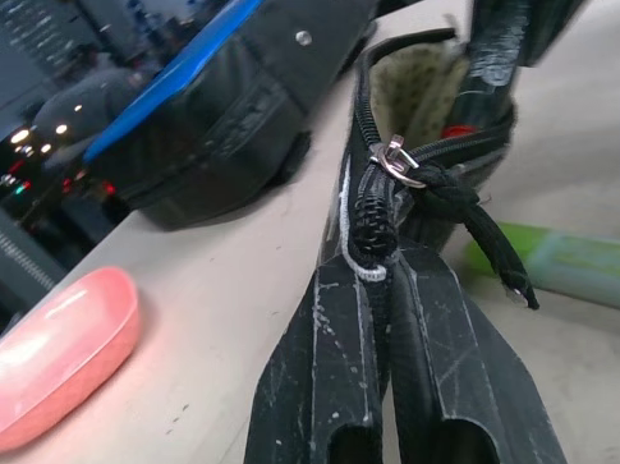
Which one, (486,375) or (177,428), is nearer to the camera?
(486,375)

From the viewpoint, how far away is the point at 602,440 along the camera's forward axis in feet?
0.481

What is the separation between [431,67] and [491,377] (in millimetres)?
124

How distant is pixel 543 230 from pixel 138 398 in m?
0.249

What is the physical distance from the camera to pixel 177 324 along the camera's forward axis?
1.177 ft

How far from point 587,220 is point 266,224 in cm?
24.5

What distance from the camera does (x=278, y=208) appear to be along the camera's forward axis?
1.375 ft

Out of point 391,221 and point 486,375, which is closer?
point 486,375

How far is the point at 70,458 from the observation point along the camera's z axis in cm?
29.9

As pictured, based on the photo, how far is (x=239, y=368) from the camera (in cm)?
27.8

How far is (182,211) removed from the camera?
47.6 centimetres

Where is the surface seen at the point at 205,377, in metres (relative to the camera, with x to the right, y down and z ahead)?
(-0.060, 0.084, 0.290)

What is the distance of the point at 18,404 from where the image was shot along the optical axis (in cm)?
35.0

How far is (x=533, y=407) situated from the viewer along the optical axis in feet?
0.198

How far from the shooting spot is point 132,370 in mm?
342

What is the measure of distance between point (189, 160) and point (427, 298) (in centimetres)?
36.4

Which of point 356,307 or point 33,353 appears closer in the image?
point 356,307

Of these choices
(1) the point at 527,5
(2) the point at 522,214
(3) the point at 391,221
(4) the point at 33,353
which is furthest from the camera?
(4) the point at 33,353

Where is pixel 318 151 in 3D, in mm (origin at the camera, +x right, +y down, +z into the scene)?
(9, -73, 464)

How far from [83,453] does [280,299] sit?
0.145 meters

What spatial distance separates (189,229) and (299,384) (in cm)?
43.9

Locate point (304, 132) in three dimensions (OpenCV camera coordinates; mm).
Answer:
(-4, -87, 449)

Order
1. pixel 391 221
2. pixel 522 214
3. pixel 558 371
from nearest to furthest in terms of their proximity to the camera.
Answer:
1. pixel 391 221
2. pixel 558 371
3. pixel 522 214
